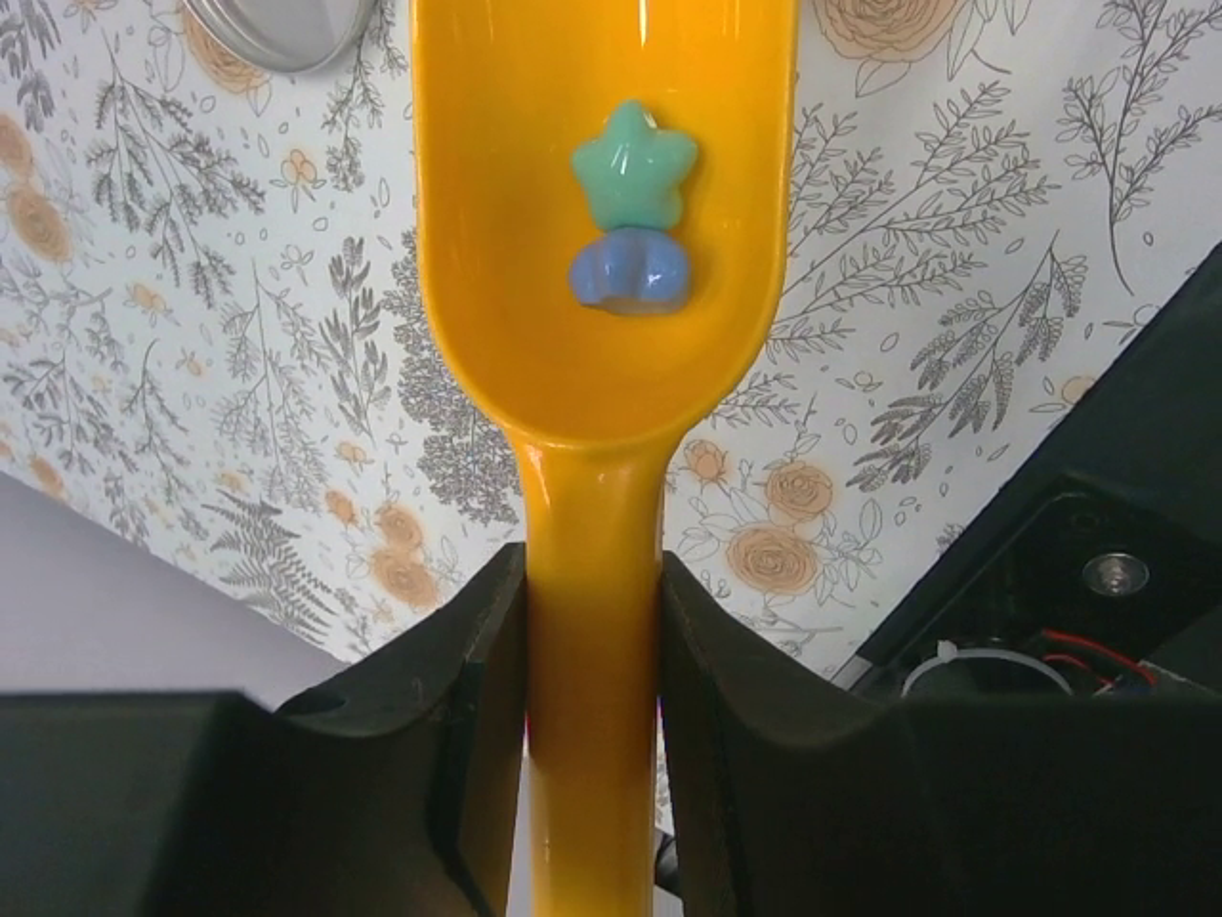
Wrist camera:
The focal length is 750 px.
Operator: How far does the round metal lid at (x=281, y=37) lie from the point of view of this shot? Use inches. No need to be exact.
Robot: ~11 inches
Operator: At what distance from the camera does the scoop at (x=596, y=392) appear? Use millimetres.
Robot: ~122 millimetres
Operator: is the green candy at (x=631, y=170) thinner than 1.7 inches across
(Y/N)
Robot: Y
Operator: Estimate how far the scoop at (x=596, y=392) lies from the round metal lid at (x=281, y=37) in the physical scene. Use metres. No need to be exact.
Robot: ~0.24 metres
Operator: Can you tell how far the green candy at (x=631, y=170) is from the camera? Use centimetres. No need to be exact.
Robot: ~12 centimetres
